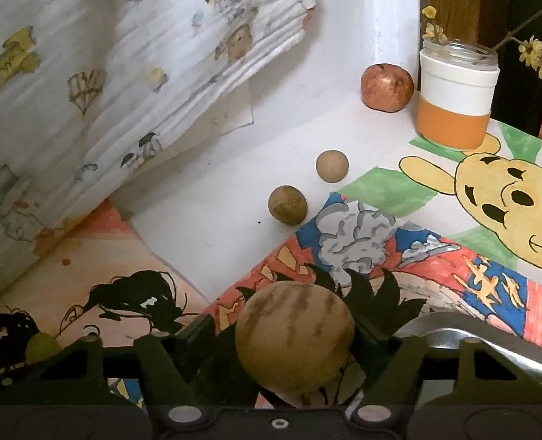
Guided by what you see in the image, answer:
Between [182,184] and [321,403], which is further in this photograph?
[182,184]

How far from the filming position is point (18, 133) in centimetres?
15.0

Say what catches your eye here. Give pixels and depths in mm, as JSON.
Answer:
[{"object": "round tan fruit", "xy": [295, 350], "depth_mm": 107}, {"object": "metal tray", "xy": [533, 357], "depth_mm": 115}, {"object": "red apple", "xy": [387, 86], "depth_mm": 335}, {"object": "orange-and-white jar", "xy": [456, 112], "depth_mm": 263}]

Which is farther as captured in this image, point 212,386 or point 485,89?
point 485,89

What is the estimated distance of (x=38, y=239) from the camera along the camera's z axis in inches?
7.63

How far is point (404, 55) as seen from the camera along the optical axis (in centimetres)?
36.9

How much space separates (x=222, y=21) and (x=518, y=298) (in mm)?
272

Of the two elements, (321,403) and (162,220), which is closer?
(321,403)

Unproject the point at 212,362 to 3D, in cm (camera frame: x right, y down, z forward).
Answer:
(-3.2, 7.6, 15.9)

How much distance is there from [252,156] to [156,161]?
93mm

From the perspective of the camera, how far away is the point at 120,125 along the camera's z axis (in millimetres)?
210

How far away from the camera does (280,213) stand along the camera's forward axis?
0.228 metres

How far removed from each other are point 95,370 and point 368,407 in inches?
2.45

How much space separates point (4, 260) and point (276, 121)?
0.287 meters

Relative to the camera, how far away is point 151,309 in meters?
0.190

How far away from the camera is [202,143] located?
290 millimetres

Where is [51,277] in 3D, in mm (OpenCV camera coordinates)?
(-174, 42, 210)

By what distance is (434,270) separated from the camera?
0.178m
